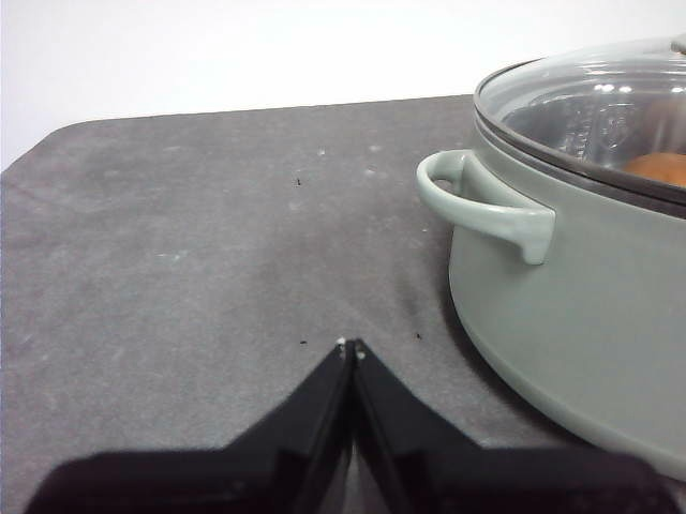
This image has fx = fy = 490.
> The spot at (169,151) or the spot at (220,254): which one is farther away from the camera?
The spot at (169,151)
> Depth of the spot at (623,270) from the viewer? I need it in cm. Roughly is fine.
18 cm
> How much further from the lens than the spot at (277,298) is the spot at (191,241)? I need it in cm. Roughly is fine.
7 cm
